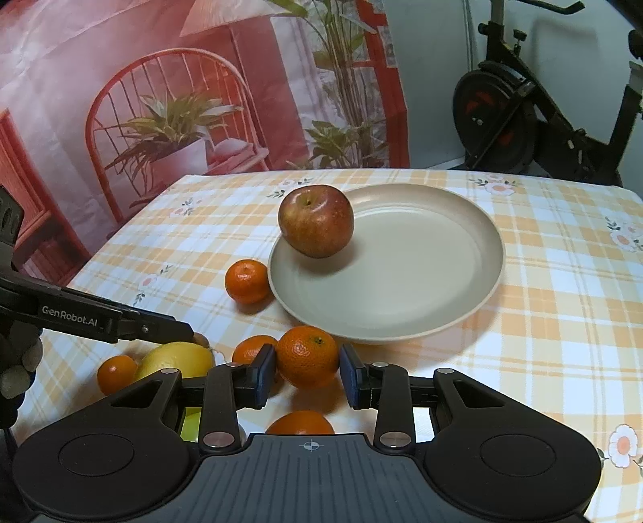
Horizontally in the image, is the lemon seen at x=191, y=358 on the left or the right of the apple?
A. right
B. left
B. left
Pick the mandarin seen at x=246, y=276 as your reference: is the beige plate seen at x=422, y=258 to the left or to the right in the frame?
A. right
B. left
A. right
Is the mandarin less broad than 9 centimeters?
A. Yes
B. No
A. Yes
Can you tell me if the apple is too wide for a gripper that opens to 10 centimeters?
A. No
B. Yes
A. No
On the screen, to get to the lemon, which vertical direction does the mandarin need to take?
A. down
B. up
A. down
